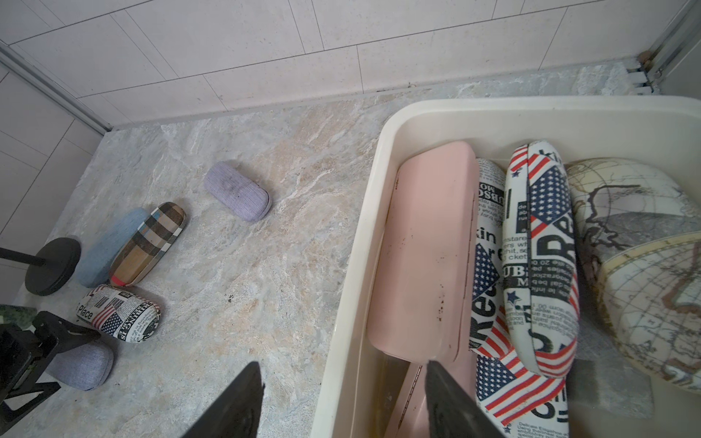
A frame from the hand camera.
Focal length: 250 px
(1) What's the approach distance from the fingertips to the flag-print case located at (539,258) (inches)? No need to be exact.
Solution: 3
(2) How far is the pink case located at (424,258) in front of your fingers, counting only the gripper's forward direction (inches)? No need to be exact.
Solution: 4
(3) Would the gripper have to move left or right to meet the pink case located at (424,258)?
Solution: right
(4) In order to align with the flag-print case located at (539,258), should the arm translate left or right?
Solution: right
